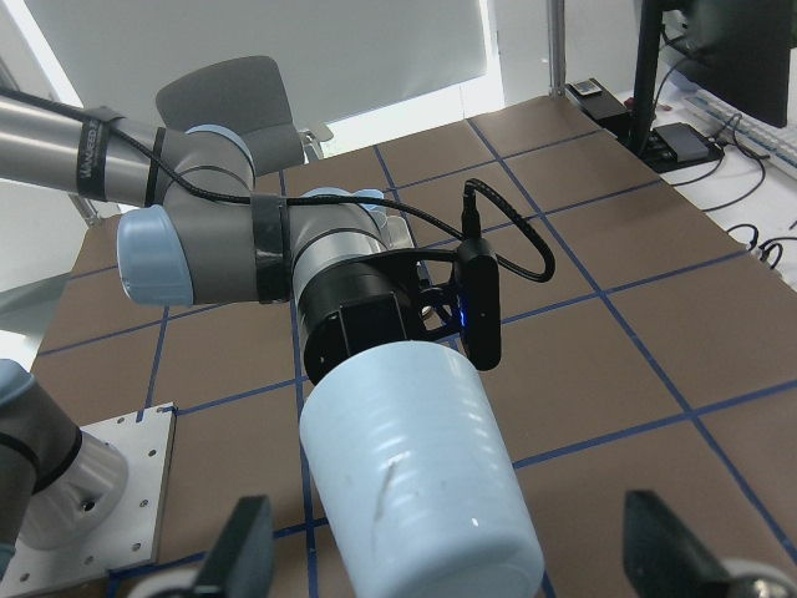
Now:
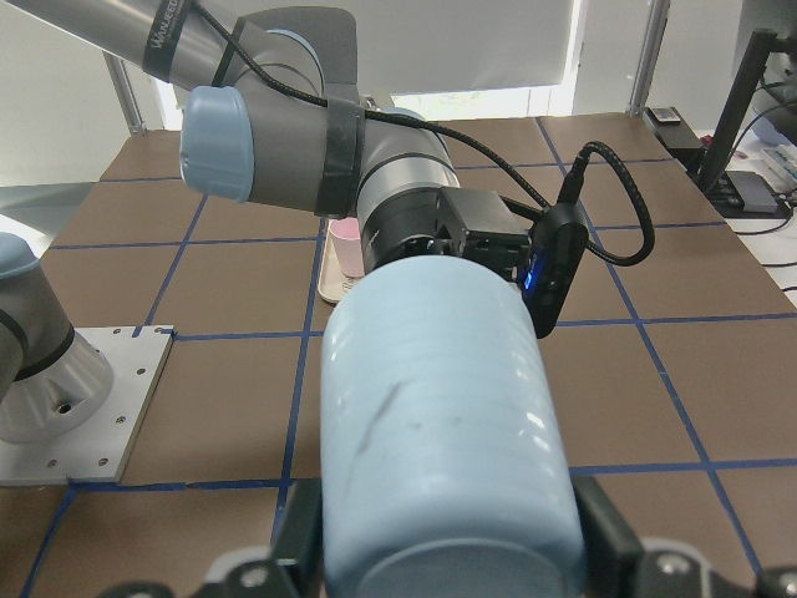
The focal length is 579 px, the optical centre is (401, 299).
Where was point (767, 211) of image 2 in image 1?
[700, 157]
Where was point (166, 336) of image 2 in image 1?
[168, 414]
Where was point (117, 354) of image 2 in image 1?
[126, 442]
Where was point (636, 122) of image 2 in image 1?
[562, 101]
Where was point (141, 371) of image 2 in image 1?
[152, 453]
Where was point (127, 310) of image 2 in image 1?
[126, 398]
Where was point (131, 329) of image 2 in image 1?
[133, 415]
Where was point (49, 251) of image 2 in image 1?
[38, 359]
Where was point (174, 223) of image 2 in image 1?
hidden
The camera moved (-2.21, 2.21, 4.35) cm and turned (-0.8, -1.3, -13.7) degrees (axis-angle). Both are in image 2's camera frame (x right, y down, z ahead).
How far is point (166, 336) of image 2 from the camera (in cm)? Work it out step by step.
In image 1: (168, 414)
Lens distortion: small
Without the rotation = (168, 414) rotated by (0.8, 1.3, 13.7) degrees = (164, 349)
Shift in y = 349 - 336 = 13 px
Pixels from centre = 349 - 299 = 50 px
Depth = (focal length × move down - pixels from centre × move ahead) / shift = (579 × 2.21 - 50 × 4.35) / 13 = (1279.59 - 217.5) / 13 = 1062.09 / 13 = 81.7 cm
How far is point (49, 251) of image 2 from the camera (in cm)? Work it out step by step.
In image 1: (38, 359)
Lens distortion: small
Without the rotation = (38, 359) rotated by (0.8, 1.3, 13.7) degrees = (53, 265)
Shift in y = 265 - 251 = 14 px
Pixels from centre = 265 - 299 = -34 px
Depth = (focal length × move down - pixels from centre × move ahead) / shift = (579 × 2.21 - (-34) × 4.35) / 14 = (1279.59 - (-147.9)) / 14 = 1427.49 / 14 = 102.0 cm
